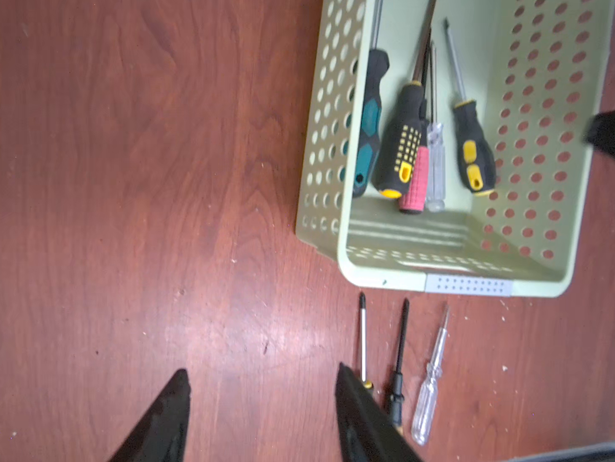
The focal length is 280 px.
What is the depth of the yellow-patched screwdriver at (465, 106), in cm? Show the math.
Real size: about 13.4 cm
Edges: (455, 48), (482, 195)
Apparent size = sqrt((482 - 455)^2 + (195 - 48)^2) = 149 px
Depth = focal length * real size / apparent size = 280 * 13.4 / 149 = 25.2 cm
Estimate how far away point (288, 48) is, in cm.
22.9
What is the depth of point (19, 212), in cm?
18.2
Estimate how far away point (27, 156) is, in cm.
18.2
